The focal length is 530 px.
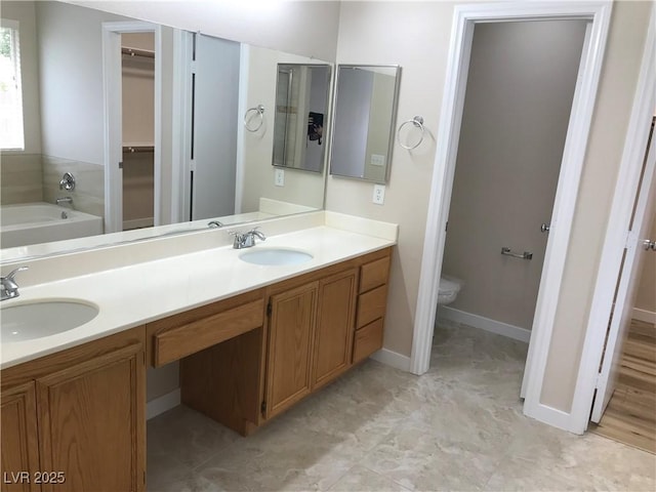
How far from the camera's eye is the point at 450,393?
296cm

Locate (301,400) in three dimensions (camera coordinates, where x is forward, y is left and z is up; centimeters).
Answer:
(269, 13, -79)

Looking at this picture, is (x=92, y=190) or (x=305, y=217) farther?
(x=305, y=217)

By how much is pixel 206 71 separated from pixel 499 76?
2209 mm

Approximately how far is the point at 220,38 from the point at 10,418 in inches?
70.8

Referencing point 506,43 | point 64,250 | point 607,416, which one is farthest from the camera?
point 506,43

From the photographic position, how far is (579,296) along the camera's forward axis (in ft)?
8.41

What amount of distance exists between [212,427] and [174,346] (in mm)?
858

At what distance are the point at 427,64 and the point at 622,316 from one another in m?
1.67

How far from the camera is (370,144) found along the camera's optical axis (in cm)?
309

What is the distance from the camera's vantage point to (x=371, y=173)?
3.10 meters

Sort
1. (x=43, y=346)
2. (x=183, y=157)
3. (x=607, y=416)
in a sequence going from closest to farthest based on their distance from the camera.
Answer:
(x=43, y=346) → (x=183, y=157) → (x=607, y=416)

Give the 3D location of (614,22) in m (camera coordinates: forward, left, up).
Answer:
(2.31, -1.26, 0.99)

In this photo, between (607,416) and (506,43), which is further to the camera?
(506,43)

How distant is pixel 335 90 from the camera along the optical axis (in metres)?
3.17

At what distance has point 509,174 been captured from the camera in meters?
3.73

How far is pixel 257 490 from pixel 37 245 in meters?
1.25

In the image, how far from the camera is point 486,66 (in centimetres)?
372

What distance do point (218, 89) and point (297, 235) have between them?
931 millimetres

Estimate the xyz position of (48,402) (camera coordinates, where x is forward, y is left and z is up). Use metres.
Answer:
(1.43, 0.76, -0.43)

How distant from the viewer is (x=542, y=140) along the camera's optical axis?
3.57m

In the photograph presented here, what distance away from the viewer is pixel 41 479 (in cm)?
145

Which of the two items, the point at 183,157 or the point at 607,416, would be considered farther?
the point at 607,416
